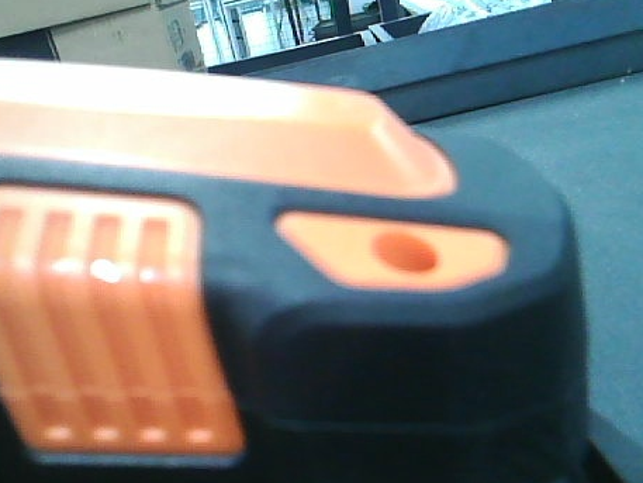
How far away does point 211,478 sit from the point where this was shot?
I'd estimate 6.5cm.

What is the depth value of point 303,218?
6.4cm or so.

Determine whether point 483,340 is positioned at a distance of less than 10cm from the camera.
yes

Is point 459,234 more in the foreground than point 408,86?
yes

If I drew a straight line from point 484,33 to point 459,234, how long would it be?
It's about 64.9cm.

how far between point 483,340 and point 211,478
Approximately 2.8cm.

